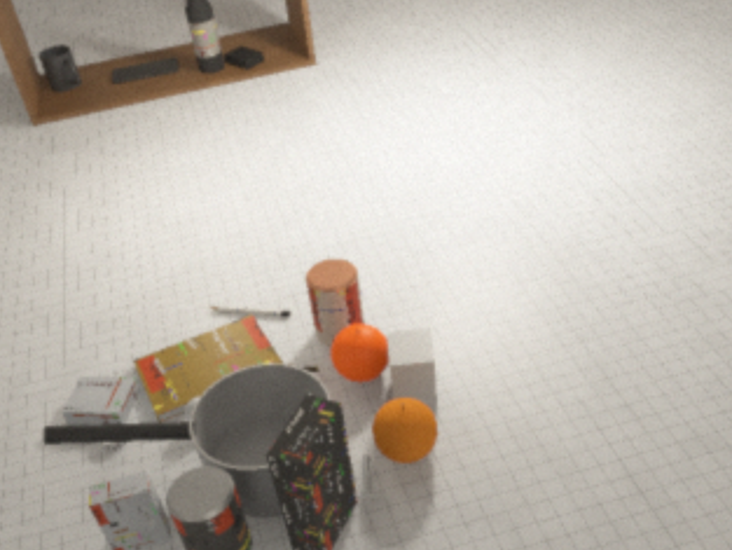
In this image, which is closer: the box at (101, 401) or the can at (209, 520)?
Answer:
The can, by the look of it.
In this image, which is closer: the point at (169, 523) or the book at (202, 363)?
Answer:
The point at (169, 523), by the look of it.
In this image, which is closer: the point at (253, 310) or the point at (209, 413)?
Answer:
The point at (209, 413), by the look of it.
